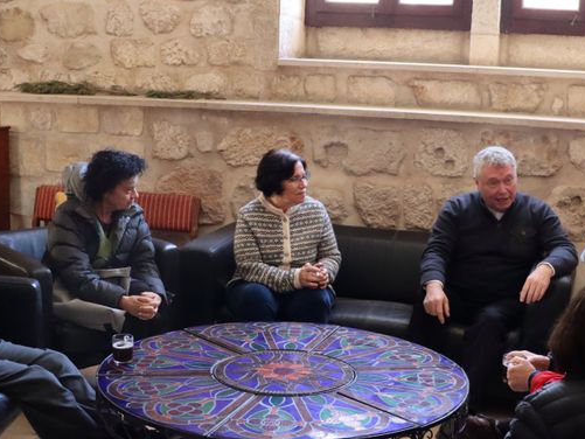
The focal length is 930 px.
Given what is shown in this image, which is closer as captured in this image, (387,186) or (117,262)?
(117,262)

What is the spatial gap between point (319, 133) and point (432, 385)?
219 cm

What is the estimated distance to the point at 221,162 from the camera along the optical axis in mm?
4862

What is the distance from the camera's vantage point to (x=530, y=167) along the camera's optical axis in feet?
14.5

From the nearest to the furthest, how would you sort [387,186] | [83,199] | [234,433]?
[234,433], [83,199], [387,186]

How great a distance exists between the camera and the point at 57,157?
5066 millimetres

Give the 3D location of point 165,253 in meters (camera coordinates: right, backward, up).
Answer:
(-0.55, -4.04, -0.15)

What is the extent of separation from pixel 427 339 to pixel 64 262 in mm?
1523

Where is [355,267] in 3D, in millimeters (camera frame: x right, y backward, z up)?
(299, -4382, -229)

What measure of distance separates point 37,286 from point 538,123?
2366mm

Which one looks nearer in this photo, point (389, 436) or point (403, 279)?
point (389, 436)

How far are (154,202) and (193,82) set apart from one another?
0.67m

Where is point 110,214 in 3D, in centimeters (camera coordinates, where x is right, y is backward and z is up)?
(-75, -384, 2)

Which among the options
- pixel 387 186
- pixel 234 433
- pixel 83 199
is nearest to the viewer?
pixel 234 433

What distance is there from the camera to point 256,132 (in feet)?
15.6

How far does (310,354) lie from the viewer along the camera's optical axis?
9.73 feet

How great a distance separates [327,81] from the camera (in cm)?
477

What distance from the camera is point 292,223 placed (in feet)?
13.1

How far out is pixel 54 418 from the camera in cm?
291

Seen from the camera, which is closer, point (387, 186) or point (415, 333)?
point (415, 333)

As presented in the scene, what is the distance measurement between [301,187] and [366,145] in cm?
82

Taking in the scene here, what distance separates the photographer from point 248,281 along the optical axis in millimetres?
3907

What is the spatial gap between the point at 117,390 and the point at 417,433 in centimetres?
84
